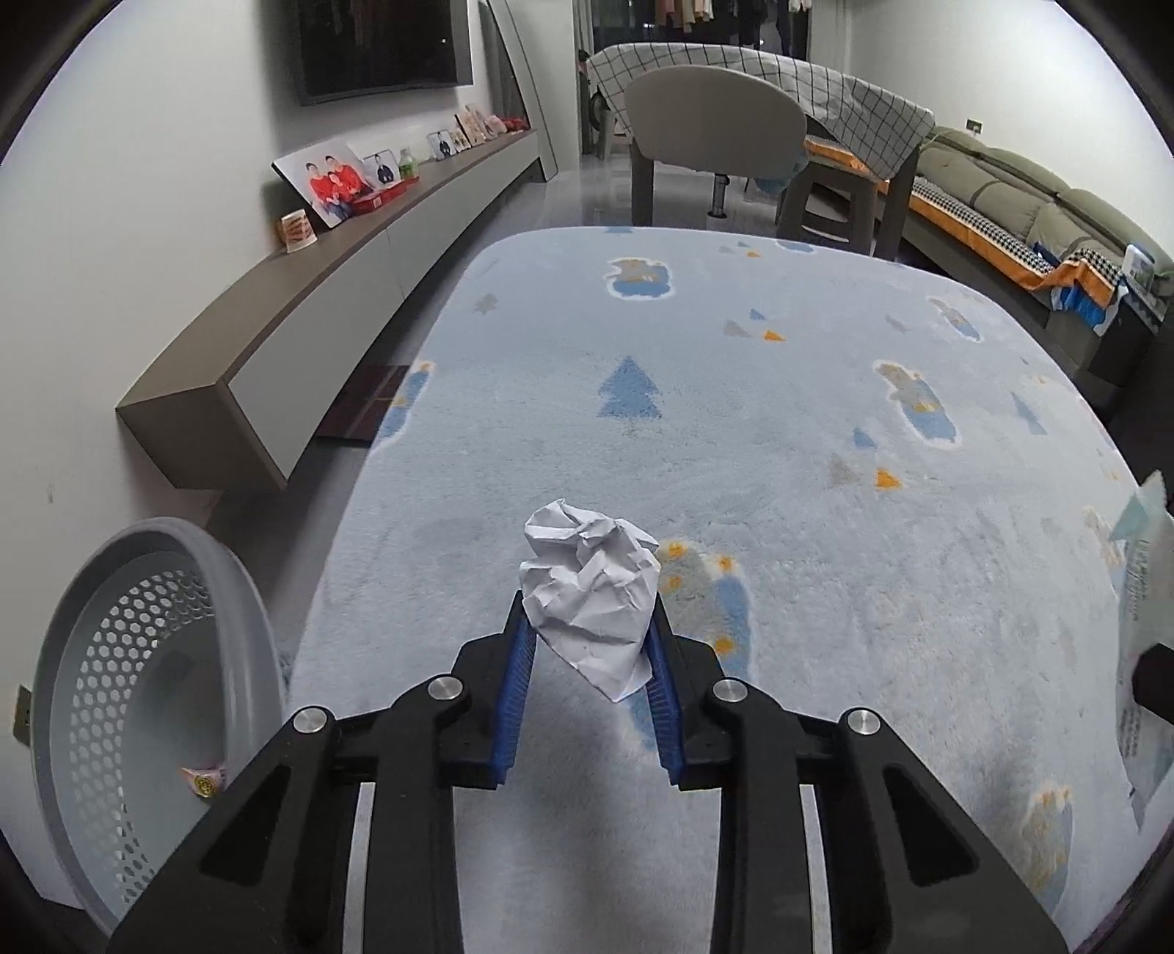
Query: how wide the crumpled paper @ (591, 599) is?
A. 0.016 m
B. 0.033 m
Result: B.
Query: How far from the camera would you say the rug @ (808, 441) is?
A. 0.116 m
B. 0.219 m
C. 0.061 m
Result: B.
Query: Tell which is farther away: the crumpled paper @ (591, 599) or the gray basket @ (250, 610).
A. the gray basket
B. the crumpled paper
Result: A.
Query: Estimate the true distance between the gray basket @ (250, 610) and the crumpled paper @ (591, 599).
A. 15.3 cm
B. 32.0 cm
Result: A.
